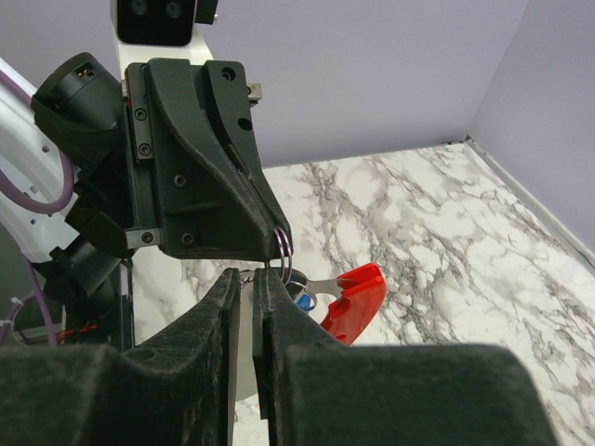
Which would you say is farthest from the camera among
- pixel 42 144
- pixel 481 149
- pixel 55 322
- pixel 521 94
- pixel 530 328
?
pixel 481 149

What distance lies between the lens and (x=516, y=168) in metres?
0.834

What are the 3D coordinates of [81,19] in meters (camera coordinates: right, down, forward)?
(-0.300, -0.283, 0.535)

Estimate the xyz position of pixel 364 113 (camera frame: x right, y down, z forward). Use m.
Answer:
(0.132, -0.216, 0.810)

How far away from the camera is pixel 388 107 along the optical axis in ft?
2.689

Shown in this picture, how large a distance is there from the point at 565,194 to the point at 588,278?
0.159 metres

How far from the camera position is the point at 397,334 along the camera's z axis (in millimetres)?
559

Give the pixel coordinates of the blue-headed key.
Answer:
(304, 300)

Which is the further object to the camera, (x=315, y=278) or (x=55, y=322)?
(x=315, y=278)

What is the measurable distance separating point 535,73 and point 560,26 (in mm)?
82

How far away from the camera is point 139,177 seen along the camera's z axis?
0.206 meters

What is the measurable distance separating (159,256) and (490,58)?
724 mm

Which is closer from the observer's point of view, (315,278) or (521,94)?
(315,278)

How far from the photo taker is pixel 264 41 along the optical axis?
0.640 metres

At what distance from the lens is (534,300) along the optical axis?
2.046 ft

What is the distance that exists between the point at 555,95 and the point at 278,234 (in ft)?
2.530

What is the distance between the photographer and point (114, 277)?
54.6cm

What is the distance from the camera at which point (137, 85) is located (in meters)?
0.197
